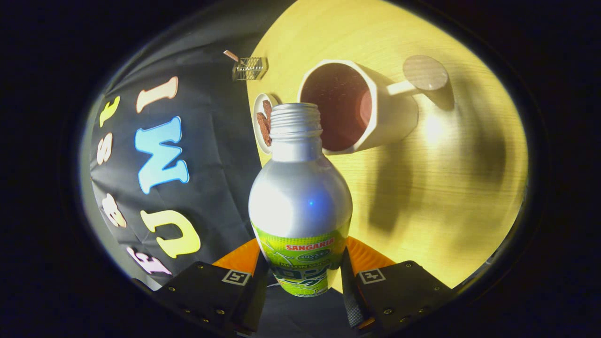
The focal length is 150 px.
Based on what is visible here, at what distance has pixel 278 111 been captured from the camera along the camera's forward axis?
0.07 metres

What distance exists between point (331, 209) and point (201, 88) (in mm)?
860

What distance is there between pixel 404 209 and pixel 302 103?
19.8 cm

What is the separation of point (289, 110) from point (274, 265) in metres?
0.12

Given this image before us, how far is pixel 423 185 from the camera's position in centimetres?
14.6

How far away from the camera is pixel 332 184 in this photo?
80 millimetres

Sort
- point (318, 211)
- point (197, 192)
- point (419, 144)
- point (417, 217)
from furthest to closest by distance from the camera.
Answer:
point (197, 192) > point (417, 217) > point (419, 144) > point (318, 211)

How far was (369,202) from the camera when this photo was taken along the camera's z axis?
0.22 metres

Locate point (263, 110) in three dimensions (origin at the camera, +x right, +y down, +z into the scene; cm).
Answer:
(-13.5, -24.0, 44.1)

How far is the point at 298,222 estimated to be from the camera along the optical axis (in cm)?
7.1

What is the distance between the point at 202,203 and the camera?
1.768 feet

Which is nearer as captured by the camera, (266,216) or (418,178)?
(266,216)

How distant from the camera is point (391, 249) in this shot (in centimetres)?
20.4

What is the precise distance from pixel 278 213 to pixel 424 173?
6.72 inches

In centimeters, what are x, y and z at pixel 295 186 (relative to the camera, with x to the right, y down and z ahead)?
(-0.5, 0.6, 7.4)

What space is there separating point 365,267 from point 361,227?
187mm

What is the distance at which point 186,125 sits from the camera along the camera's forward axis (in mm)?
498

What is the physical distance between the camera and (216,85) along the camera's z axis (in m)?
0.55

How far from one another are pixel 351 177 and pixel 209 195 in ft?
1.90

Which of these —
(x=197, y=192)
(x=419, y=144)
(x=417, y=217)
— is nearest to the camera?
(x=419, y=144)

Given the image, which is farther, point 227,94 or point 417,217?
point 227,94

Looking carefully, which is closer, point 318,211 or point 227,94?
point 318,211

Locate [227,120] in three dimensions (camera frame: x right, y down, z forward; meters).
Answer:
(-0.349, -0.280, 0.589)
